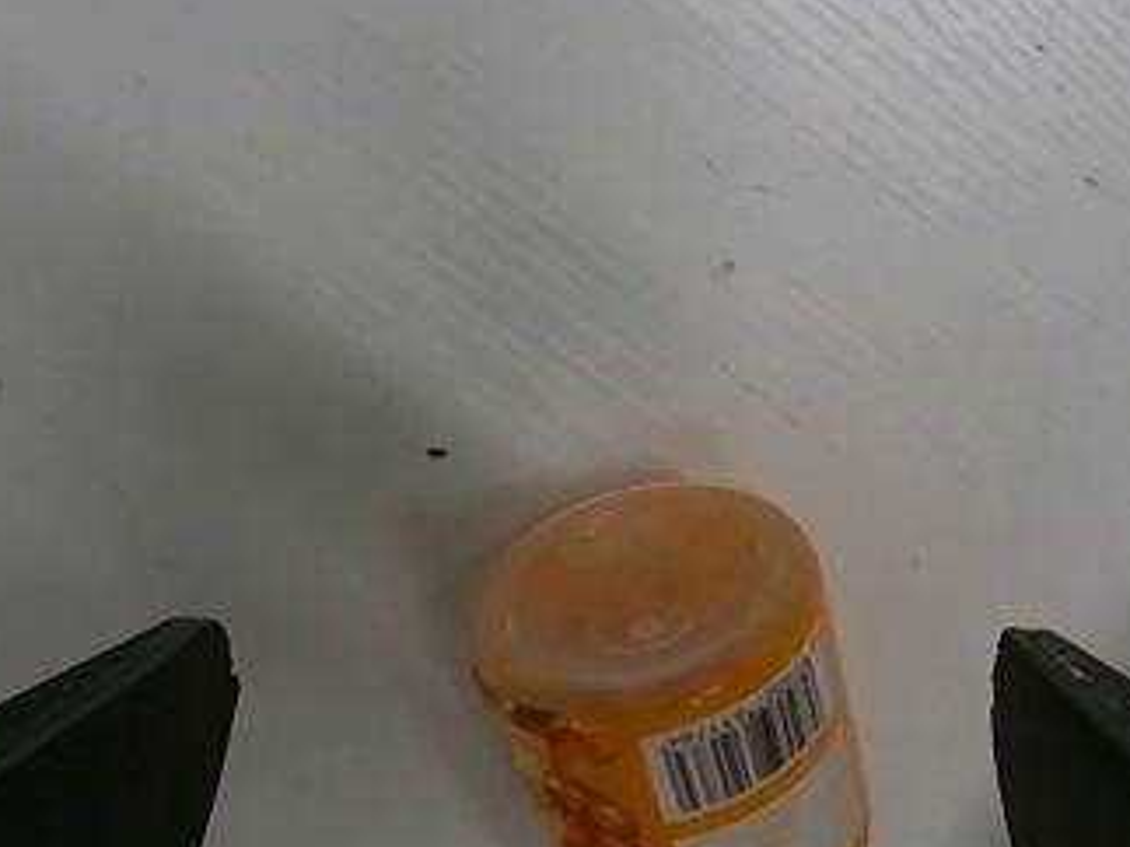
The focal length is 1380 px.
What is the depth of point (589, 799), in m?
0.226
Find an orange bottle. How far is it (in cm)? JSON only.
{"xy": [659, 673], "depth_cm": 22.0}
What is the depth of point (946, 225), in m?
0.271
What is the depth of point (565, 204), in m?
0.261
